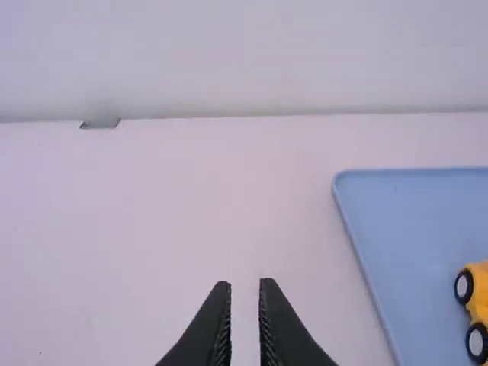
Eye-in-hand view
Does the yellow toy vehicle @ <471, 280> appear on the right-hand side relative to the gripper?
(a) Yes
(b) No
a
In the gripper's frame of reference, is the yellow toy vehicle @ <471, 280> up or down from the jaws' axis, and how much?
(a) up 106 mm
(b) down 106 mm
b
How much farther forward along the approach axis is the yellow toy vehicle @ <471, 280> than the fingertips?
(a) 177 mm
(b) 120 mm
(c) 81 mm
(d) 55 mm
b
